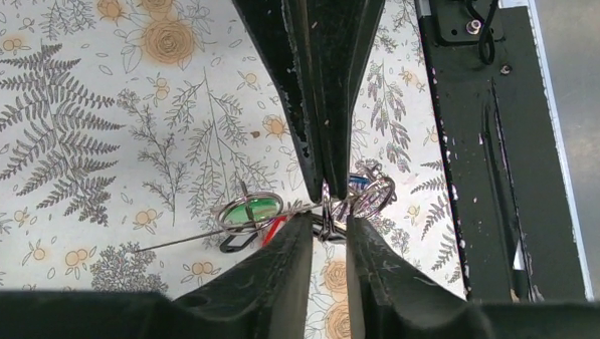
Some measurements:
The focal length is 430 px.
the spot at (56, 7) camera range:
15 inches
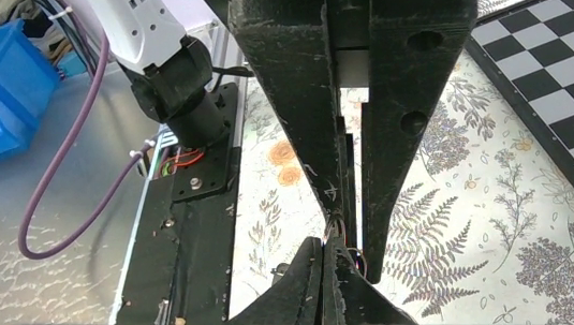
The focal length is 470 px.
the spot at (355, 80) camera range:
5 inches
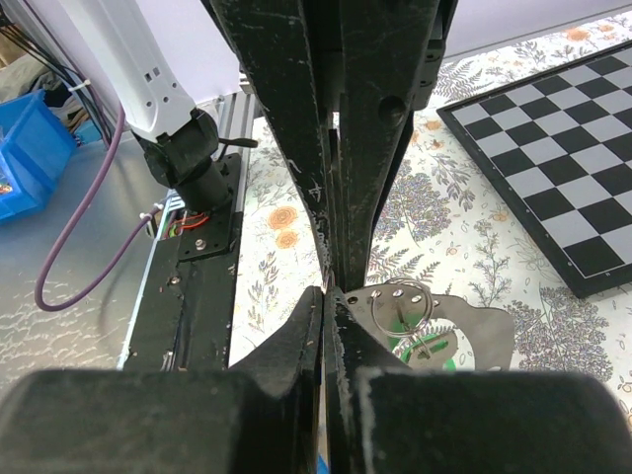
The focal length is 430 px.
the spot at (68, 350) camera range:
20 inches
